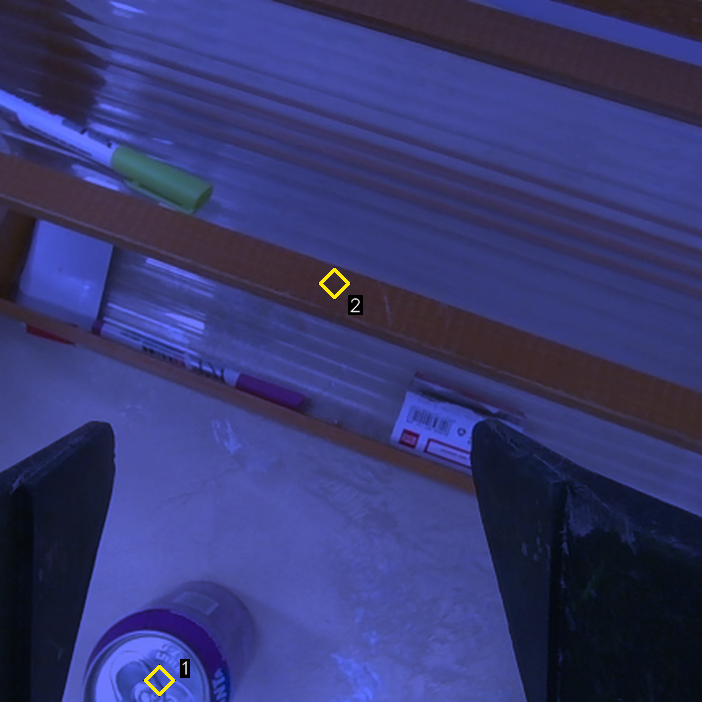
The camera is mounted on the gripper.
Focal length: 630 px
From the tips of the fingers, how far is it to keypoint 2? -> The gap is 4.0 in.
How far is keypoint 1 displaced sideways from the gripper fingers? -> Probably 2.2 in left.
